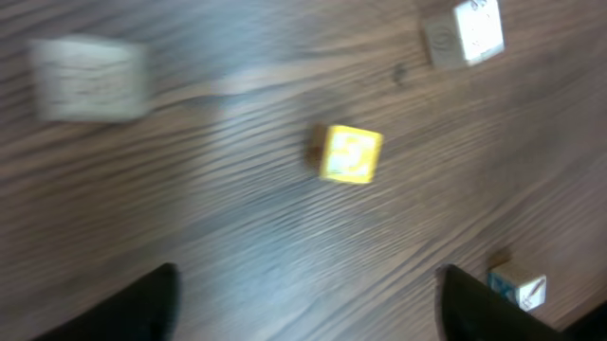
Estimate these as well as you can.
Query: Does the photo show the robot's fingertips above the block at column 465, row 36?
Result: No.
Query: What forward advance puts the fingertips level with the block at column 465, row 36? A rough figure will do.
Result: Approx. 5 inches.
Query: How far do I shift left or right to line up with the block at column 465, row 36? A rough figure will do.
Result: 4 inches right or so.
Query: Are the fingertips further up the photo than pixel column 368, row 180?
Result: No.
